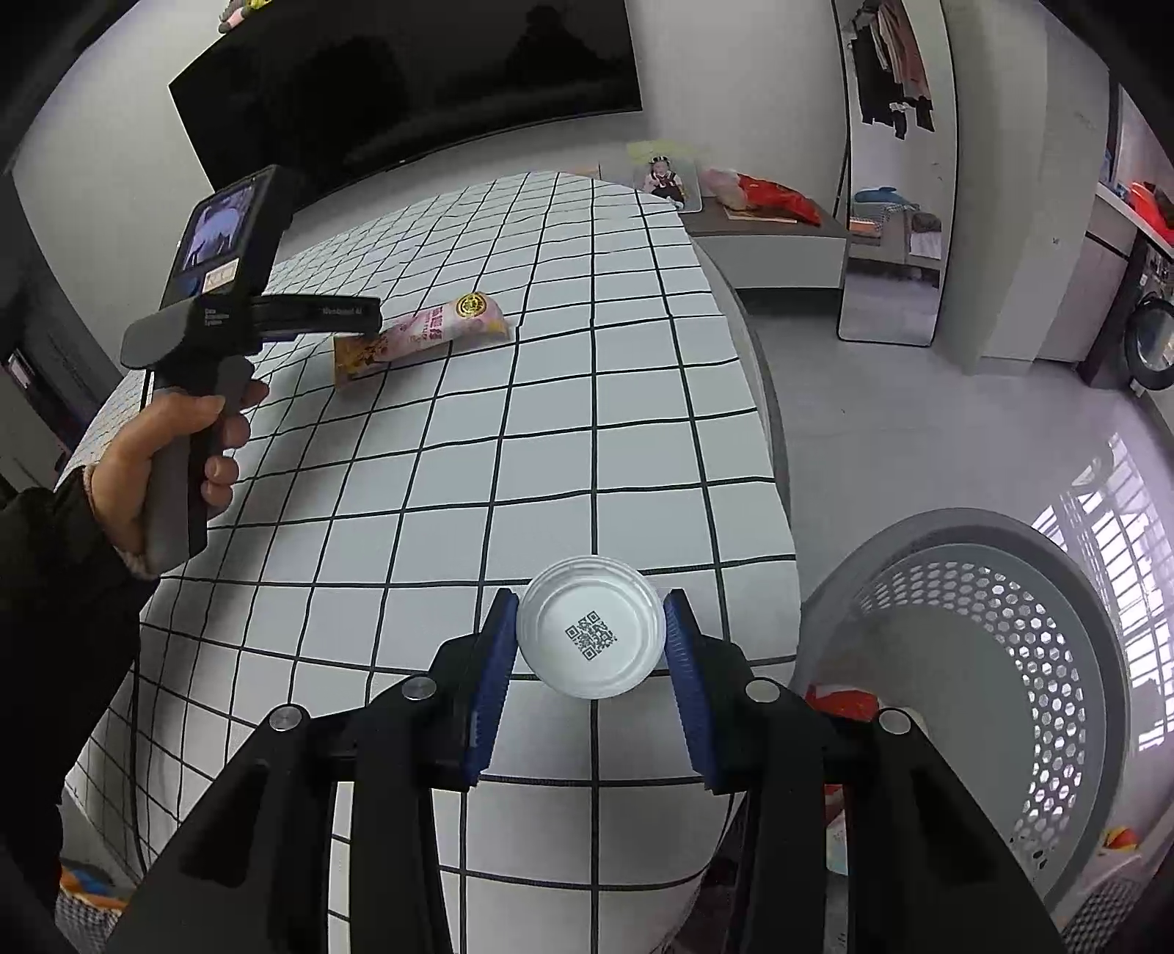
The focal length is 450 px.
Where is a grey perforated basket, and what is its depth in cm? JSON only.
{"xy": [963, 617], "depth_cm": 22.3}
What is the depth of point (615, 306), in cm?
26.7
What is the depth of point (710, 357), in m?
0.23
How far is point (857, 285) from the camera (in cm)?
111.5
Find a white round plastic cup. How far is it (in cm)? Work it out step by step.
Pixel: (588, 614)
Opposite edges: (591, 555), (591, 698)
Size in the image = 698 - 555 = 143 px
Actual size ~ 4.1 cm
Depth = focal length * actual size / size in the image = 450 * 4.1 / 143 = 12.9 cm
